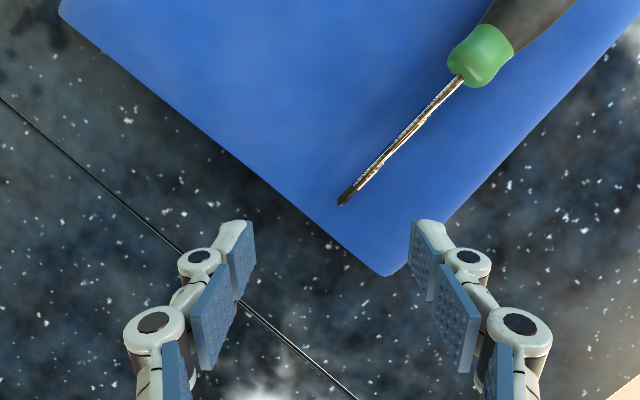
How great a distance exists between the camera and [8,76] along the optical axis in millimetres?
234

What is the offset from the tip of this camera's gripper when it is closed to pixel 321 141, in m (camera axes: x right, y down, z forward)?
(-0.004, -0.064, 0.086)

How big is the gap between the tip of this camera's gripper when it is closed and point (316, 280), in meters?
0.13

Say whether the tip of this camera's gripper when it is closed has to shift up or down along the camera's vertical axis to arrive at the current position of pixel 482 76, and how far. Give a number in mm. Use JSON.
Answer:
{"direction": "up", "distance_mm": 91}

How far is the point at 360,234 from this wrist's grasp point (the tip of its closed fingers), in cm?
8.7

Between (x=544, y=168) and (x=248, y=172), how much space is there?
22.1cm

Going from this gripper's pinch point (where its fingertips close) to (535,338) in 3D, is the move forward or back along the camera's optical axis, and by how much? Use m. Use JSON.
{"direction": "back", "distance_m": 0.056}

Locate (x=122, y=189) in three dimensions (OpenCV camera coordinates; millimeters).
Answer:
(-150, -8, 250)

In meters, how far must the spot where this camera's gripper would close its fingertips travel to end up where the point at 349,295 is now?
0.14

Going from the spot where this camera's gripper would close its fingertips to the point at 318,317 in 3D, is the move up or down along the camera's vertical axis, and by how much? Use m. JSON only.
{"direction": "down", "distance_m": 0.072}

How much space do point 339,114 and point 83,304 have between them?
0.837ft

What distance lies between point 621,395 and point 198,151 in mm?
1406

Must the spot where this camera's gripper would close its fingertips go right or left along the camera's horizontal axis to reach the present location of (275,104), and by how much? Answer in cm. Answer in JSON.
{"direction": "left", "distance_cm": 3.5}

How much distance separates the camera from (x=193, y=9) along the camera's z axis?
20.6 cm

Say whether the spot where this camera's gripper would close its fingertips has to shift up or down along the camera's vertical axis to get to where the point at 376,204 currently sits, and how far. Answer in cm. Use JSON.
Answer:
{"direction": "up", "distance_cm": 2.1}

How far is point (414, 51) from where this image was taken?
212 millimetres

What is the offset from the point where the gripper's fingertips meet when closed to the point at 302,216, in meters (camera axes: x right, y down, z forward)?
(-0.018, -0.012, 0.115)

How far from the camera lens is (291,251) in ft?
0.85

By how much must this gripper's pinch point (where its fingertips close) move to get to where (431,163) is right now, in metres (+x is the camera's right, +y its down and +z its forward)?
(0.068, -0.048, 0.078)

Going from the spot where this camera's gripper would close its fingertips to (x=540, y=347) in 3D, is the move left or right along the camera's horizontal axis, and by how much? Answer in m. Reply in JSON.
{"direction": "right", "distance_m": 0.049}
